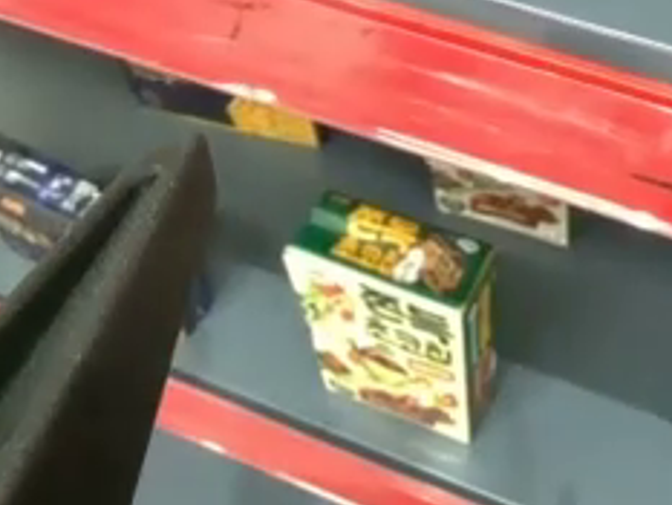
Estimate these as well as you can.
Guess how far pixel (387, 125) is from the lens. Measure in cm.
28.8 centimetres.
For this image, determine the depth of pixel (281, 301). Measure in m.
0.711 metres.
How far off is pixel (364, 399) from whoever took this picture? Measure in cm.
67.0 centimetres.
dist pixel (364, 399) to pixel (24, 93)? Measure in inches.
16.0 inches.
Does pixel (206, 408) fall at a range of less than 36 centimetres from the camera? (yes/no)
No.
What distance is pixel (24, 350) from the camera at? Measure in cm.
9.7 centimetres.
